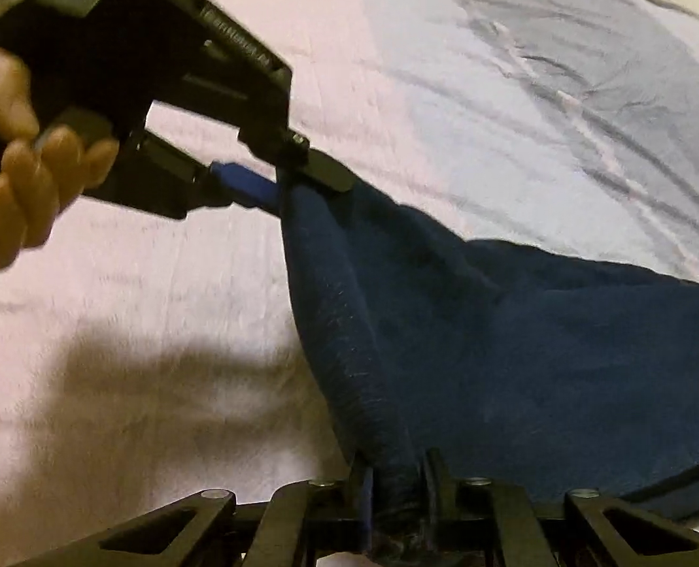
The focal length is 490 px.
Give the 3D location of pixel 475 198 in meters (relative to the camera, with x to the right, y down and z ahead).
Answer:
(0.111, -0.078, 0.425)

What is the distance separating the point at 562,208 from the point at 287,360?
311 mm

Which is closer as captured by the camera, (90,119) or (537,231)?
(90,119)

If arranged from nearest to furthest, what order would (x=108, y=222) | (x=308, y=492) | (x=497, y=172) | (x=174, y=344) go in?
(x=308, y=492) → (x=174, y=344) → (x=108, y=222) → (x=497, y=172)

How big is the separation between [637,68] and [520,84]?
0.21m

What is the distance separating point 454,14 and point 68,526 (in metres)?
0.92

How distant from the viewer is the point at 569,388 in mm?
237

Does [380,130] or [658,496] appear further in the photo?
[380,130]

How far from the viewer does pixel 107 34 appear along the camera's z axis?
0.15 m

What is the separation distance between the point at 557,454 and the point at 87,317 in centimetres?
28.3

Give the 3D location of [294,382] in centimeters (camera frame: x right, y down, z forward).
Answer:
(-3.1, 5.4, 26.4)

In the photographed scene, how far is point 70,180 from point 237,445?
150 mm

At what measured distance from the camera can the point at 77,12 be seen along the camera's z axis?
0.486ft

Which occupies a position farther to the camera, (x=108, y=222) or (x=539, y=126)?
(x=539, y=126)

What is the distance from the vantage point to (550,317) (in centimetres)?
27.7

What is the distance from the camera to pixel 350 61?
0.59 meters

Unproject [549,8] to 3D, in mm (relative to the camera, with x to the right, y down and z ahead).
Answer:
(345, -518, 737)

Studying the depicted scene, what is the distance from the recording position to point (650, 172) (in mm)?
512

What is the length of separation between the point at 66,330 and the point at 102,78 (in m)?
0.17

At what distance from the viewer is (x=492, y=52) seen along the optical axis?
26.75 inches

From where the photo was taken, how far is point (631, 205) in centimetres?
45.8

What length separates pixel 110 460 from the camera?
0.720ft

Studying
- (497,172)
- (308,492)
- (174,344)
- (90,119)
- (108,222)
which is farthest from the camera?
(497,172)
